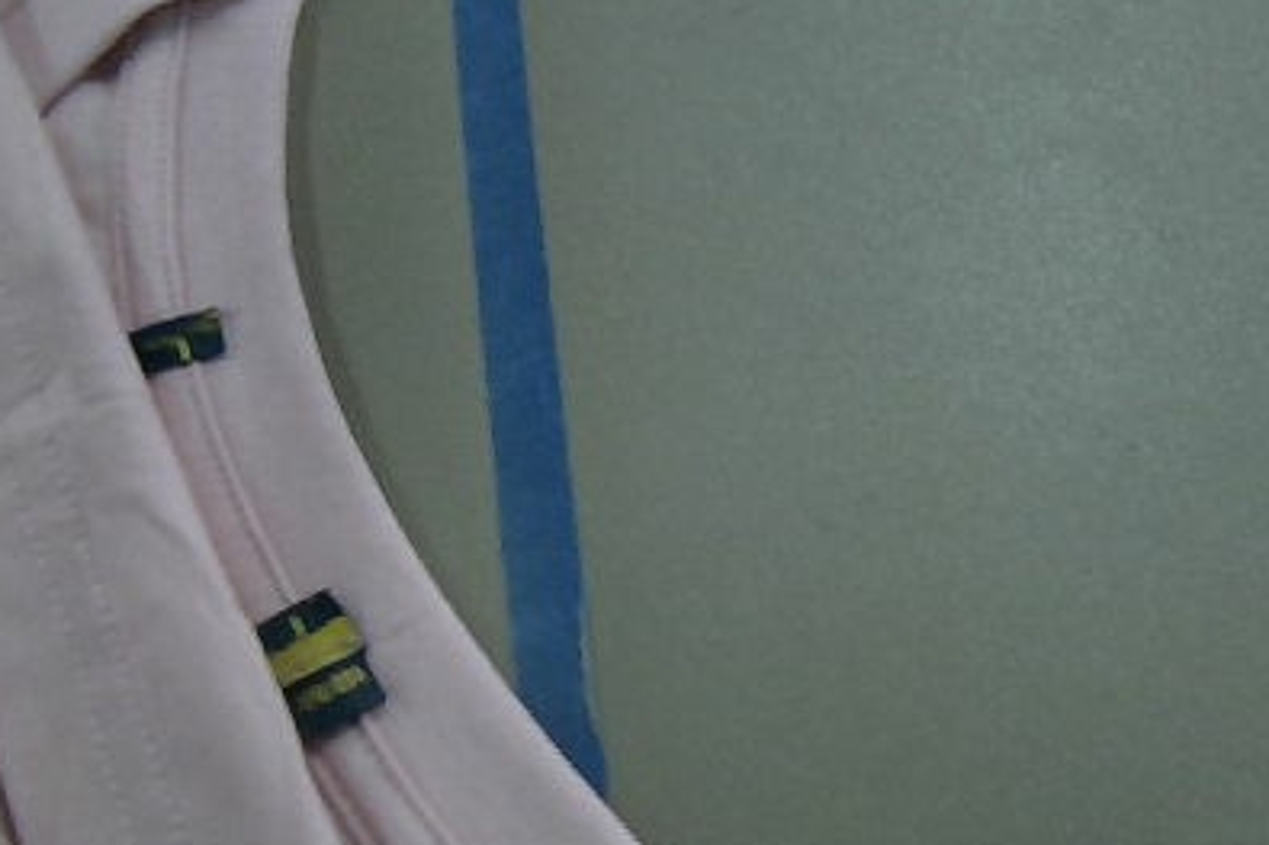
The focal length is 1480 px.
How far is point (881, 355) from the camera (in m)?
0.201
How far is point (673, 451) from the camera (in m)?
0.197
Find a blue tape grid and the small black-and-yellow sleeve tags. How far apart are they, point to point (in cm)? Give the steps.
Blue tape grid: pixel (499, 284), depth ≈ 20.5 cm
Small black-and-yellow sleeve tags: pixel (322, 666), depth ≈ 18.7 cm
Difference across the image ≈ 5.4 cm
Depth difference = 20.5 - 18.7 = 1.8 cm
Straight-line distance = sqrt(difference across the image^2 + depth difference^2) = sqrt(5.4^2 + 1.8^2) = 5.7 cm
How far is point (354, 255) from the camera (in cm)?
20.7
